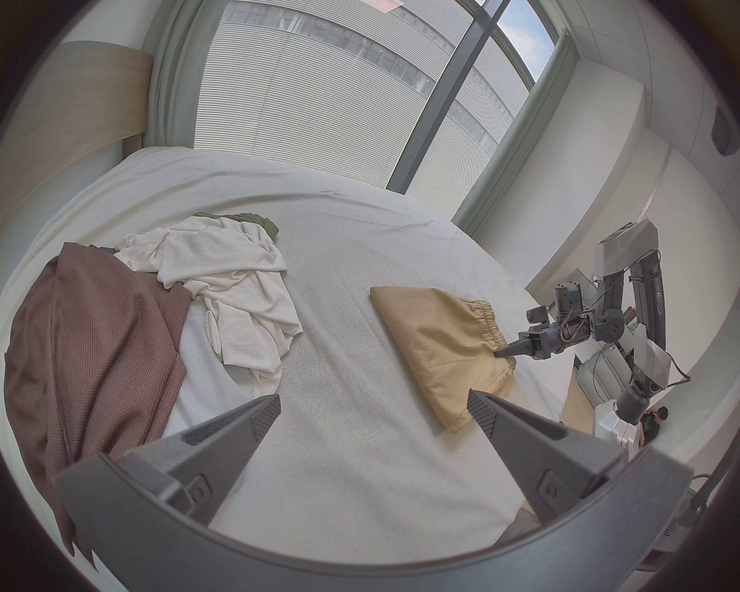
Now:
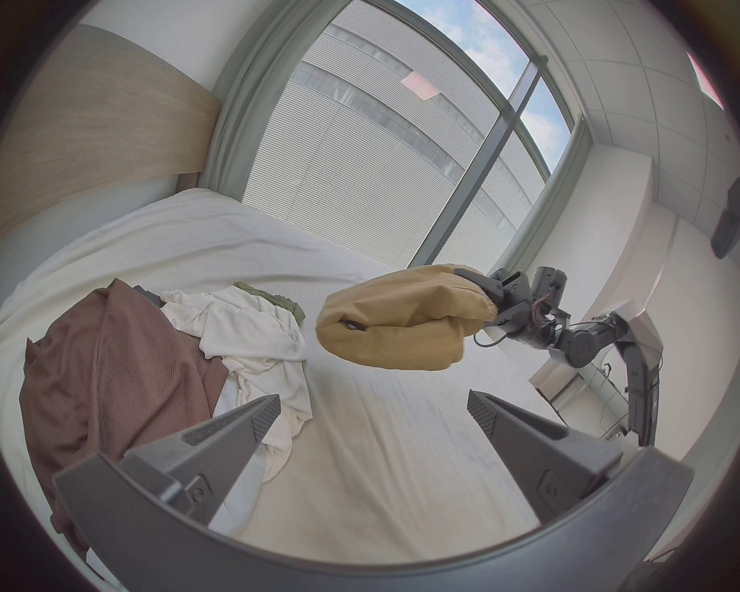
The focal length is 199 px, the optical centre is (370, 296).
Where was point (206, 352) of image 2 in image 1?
[164, 281]
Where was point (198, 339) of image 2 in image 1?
[156, 273]
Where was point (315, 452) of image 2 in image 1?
[312, 370]
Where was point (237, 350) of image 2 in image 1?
[199, 269]
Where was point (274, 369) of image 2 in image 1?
[245, 281]
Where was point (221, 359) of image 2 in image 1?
[182, 283]
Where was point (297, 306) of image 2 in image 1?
[267, 221]
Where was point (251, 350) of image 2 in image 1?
[215, 266]
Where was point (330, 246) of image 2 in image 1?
[299, 169]
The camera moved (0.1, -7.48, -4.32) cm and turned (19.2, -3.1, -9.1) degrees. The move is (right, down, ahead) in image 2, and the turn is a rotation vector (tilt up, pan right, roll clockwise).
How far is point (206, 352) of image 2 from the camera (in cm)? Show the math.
In image 1: (164, 281)
Lens distortion: too large to triangulate
Depth by eye ≈ 22.4 cm
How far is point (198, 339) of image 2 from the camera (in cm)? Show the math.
In image 1: (156, 273)
Lens distortion: too large to triangulate
Depth by eye ≈ 24.0 cm
